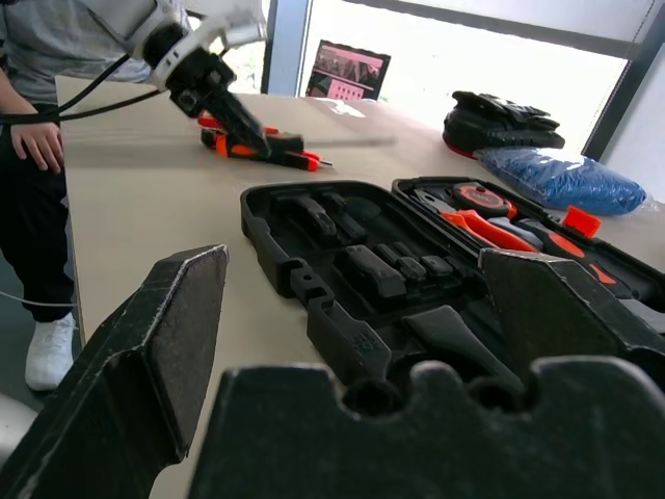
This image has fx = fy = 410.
the point at 523,33 depth estimate (metres): 0.874
the point at 550,146 ↔ the point at 273,272 distance (metres): 0.609
distance camera to the point at 273,272 (metres): 0.264
the point at 333,183 → the point at 475,190 length (metres): 0.156
estimated depth of the point at 550,146 (metres): 0.679
sensor-to-point at 322,217 distance (metres): 0.320
the point at 322,217 ↔ the point at 580,469 distance (metres): 0.284
